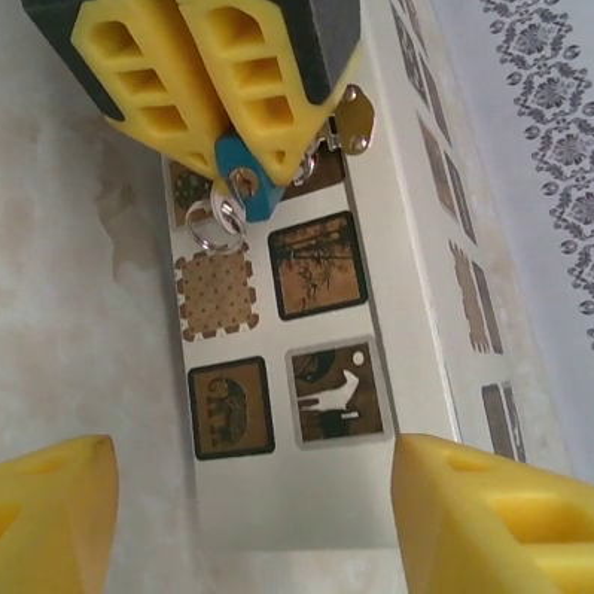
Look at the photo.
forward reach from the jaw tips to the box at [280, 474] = 5.6 centimeters
